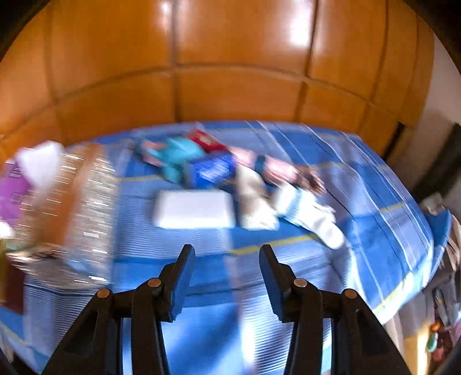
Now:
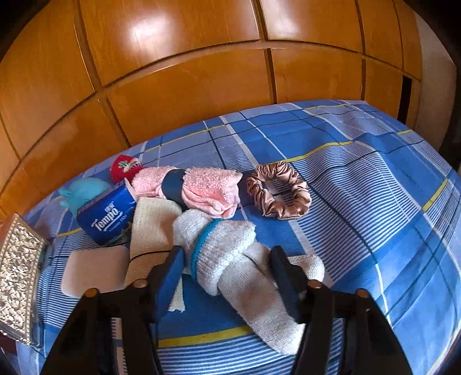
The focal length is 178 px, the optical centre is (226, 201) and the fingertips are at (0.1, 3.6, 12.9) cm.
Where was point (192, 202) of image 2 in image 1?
[274, 175]
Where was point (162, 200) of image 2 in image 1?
[252, 170]
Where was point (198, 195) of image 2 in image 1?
[279, 173]
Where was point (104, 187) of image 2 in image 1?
[199, 150]
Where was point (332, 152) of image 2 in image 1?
[333, 168]
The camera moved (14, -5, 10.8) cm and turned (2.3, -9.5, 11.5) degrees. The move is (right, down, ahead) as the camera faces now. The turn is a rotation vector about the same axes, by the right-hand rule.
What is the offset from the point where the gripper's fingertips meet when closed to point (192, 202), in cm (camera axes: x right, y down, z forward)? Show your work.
Match in image 1: (274, 175)
Lens distortion: small
Corrected for the turn = (274, 175) rotated by (-2.3, 9.5, -11.5) degrees = (301, 168)
Shift in x = 301 − 192 = 109 px
Pixels from centre = 301 − 226 = 75 px
Depth = (focal length × move right − pixels from centre × move ahead) / shift = (178 × 14 − 75 × 10.8) / 109 = (2492 − 810) / 109 = 1682 / 109 = 15.4 cm
Right of the camera = (x − centre x) × depth / focal length = (192 − 226) × 15.4 / 178 = -2.9 cm
Down from the camera = (y − centre y) × depth / focal length = (202 − 201) × 15.4 / 178 = 0.1 cm
Offset = (right, down, depth) − fingertips = (-2.9, 0.1, 15.4) − (0.1, 3.6, 12.9) = (-3.0, -3.5, 2.5) cm
Between the fingers? no
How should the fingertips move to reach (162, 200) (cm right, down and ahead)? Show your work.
Match in image 1: (252, 170)
Lens distortion: small
Corrected for the turn = (252, 170) rotated by (-2.3, 9.5, -11.5) degrees = (276, 169)
Shift in x = 276 − 162 = 114 px
Pixels from centre = 276 − 226 = 50 px
Depth = (focal length × move right − pixels from centre × move ahead) / shift = (178 × 14 − 50 × 10.8) / 114 = (2492 − 540) / 114 = 1952 / 114 = 17.1 cm
Right of the camera ≈ -6.5 cm
Down from the camera ≈ -0.1 cm
Offset = (right, down, depth) − fingertips = (-6.5, -0.1, 17.1) − (0.1, 3.6, 12.9) = (-6.6, -3.7, 4.2) cm
Between the fingers? no
